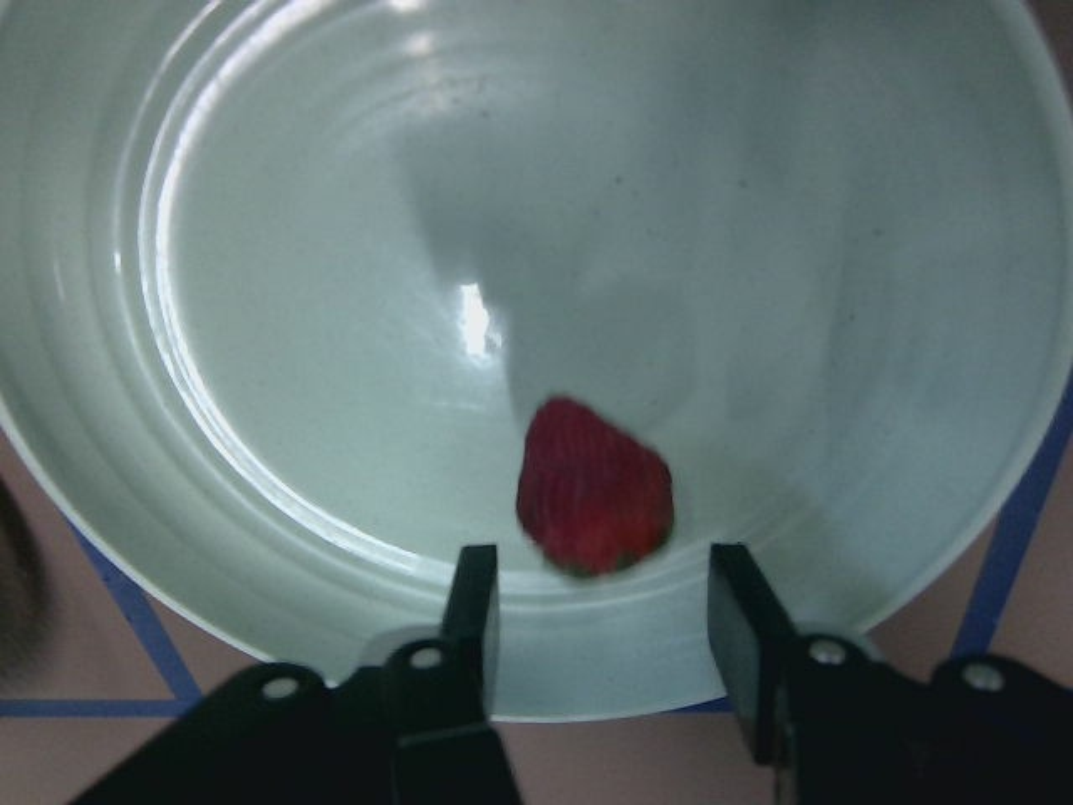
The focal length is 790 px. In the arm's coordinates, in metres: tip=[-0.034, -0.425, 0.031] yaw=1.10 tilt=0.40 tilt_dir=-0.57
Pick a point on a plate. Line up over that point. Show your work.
Plate: at (319, 238)
Spot straight below the gripper: (606, 583)
Gap right in the image ≈ -0.054 m
Gap up in the image ≈ 0.064 m
Image right, in the arm's axes = (cos(yaw), sin(yaw)) = (cos(1.10), sin(1.10)) = (0.454, 0.891)
Image up, in the arm's axes = (-sin(yaw), cos(yaw)) = (-0.891, 0.454)
Move = gap right · image right + gap up · image up = -0.054 · (0.454, 0.891) + 0.064 · (-0.891, 0.454) = (-0.082, -0.019) m
New position = tip + move = (-0.034, -0.425) + (-0.082, -0.019) = (-0.116, -0.444) m
Length of the move = √((-0.082)² + (-0.019)²) = 0.084 m
Lined up to begin with (within 0.02 m)? 0.084 ≥ 0.02, so no
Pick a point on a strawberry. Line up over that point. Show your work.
Strawberry: at (594, 503)
Spot straight below the gripper: (606, 583)
Gap right in the image ≈ -0.003 m
Gap up in the image ≈ 0.019 m
Image right, in the arm's axes = (cos(yaw), sin(yaw)) = (cos(1.10), sin(1.10)) = (0.454, 0.891)
Image up, in the arm's axes = (-sin(yaw), cos(yaw)) = (-0.891, 0.454)
Move = gap right · image right + gap up · image up = -0.003 · (0.454, 0.891) + 0.019 · (-0.891, 0.454) = (-0.018, 0.006) m
New position = tip + move = (-0.034, -0.425) + (-0.018, 0.006) = (-0.052, -0.419) m
Length of the move = √((-0.018)² + 0.006²) = 0.019 m
Lined up to begin with (within 0.02 m)? 0.019 < 0.02, so yes
